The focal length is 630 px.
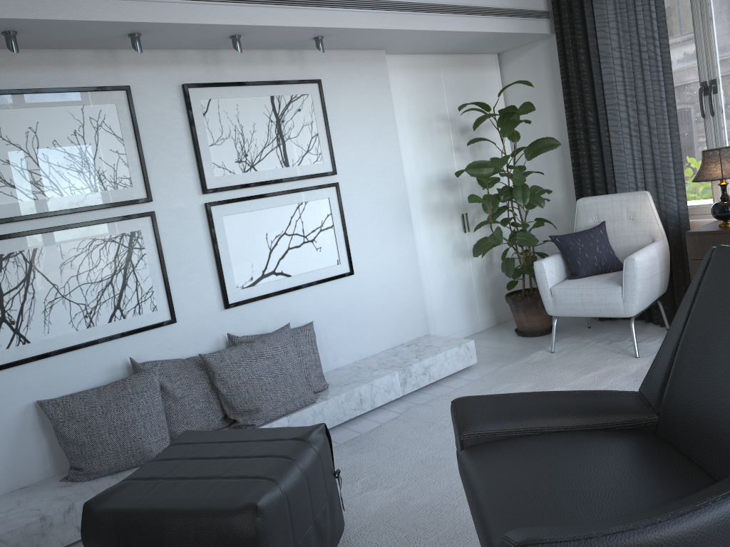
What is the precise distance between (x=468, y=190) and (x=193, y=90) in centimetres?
204

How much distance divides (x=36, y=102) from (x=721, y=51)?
341 cm

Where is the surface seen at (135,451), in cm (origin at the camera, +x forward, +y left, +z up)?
(252, 91, -81)

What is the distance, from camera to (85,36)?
2544 mm

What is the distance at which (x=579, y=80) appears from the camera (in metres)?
3.95

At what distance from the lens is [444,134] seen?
13.7 ft

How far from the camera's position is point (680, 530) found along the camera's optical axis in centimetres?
112

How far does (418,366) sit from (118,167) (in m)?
1.76

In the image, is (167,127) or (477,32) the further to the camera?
(477,32)

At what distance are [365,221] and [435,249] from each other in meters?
0.68

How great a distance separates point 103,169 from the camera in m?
2.73

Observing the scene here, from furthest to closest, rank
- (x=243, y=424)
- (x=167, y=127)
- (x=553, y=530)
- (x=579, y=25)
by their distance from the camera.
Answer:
(x=579, y=25), (x=167, y=127), (x=243, y=424), (x=553, y=530)

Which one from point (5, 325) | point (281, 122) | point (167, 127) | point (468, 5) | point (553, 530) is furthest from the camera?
point (468, 5)

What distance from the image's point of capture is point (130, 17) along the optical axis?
2.45 m

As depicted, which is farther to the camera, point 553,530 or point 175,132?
point 175,132

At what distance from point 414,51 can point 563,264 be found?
1595 mm

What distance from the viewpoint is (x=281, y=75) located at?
331cm

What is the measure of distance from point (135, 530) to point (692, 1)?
144 inches

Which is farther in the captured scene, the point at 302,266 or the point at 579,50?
the point at 579,50

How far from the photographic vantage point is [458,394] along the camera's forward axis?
318cm

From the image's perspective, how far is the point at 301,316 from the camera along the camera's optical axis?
3347 mm

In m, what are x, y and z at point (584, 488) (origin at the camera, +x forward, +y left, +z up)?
(1.41, -0.49, -0.53)

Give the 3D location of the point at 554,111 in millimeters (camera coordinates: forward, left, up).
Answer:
(4265, -1278, 924)
